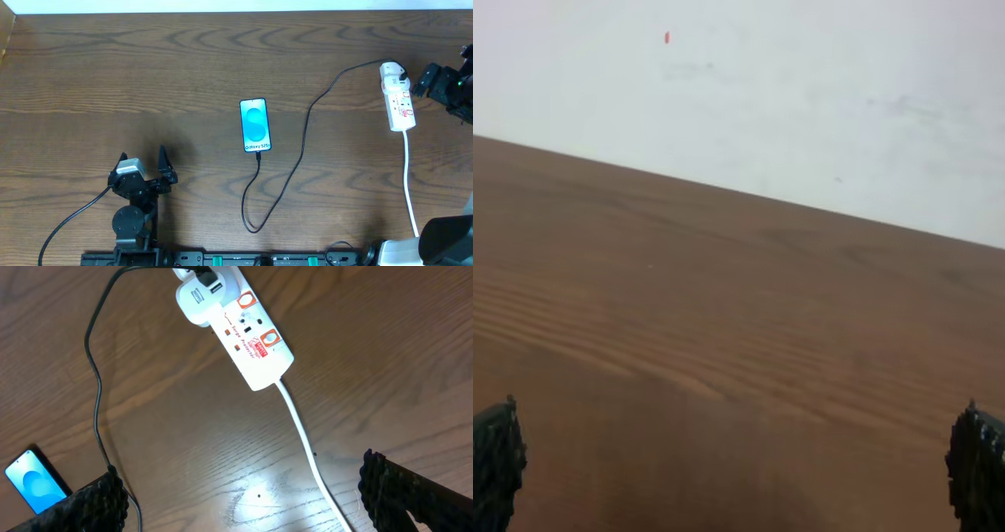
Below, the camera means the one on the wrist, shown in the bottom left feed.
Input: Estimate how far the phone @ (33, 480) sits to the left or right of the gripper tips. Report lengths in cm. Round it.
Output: left: 33cm
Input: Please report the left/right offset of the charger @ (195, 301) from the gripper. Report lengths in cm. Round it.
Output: left: 4cm
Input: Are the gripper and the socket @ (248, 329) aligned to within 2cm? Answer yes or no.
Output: no
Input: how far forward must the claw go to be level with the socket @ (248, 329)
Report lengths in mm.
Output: 225mm
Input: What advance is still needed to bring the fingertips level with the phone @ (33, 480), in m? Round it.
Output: 0.22m
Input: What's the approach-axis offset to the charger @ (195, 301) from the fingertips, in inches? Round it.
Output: 8in
